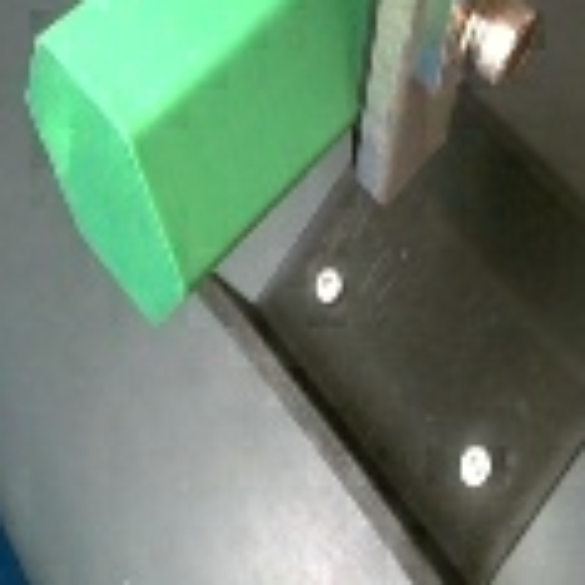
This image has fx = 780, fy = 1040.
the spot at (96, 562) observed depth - 332 mm.
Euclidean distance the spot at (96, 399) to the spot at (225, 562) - 80 mm.
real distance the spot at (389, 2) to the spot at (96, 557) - 263 mm.
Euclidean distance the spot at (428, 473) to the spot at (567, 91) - 125 mm.
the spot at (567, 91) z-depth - 308 mm.
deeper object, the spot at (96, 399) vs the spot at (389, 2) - The spot at (96, 399).
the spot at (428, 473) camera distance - 294 mm.
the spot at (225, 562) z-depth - 317 mm.
